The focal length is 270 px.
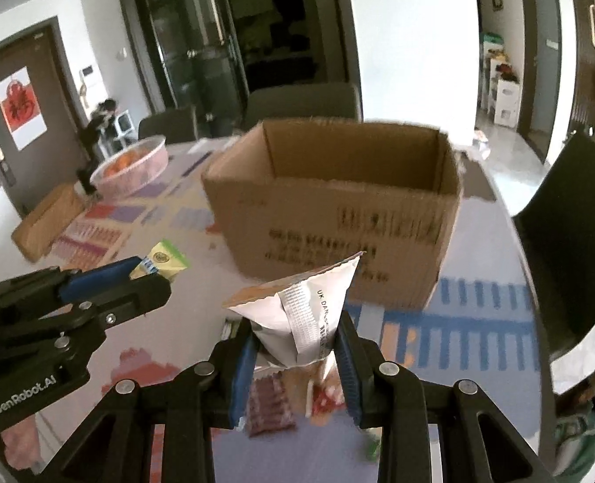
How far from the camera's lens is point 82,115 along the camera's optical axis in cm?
157.3

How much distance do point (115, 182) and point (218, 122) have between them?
1.414m

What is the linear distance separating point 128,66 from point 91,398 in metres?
2.238

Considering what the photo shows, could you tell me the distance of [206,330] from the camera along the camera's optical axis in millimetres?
296

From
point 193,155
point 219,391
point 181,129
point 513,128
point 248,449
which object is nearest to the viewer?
point 219,391

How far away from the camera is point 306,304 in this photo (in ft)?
0.301

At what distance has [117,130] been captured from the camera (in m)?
1.720

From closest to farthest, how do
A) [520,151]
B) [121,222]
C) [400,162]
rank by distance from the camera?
[400,162]
[121,222]
[520,151]

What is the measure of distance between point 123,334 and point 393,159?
42.5 cm

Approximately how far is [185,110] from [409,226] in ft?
3.074

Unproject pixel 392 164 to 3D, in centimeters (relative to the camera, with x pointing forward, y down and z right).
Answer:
(31.2, -9.6, 11.7)

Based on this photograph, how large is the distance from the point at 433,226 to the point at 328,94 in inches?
26.99

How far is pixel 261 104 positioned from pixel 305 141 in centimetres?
57.3

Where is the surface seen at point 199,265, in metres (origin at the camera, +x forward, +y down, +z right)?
(0.378, 0.036, -0.143)

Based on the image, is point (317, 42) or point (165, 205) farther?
point (317, 42)

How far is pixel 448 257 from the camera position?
1.039 feet

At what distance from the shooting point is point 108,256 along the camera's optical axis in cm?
43.8

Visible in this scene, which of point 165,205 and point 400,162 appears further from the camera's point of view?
point 165,205

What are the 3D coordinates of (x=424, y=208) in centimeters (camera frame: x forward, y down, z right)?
(17.8, -2.4, 9.1)

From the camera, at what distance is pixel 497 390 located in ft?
0.598

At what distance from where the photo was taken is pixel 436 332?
0.815ft

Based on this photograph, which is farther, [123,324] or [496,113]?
[496,113]

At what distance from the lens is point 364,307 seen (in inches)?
11.38
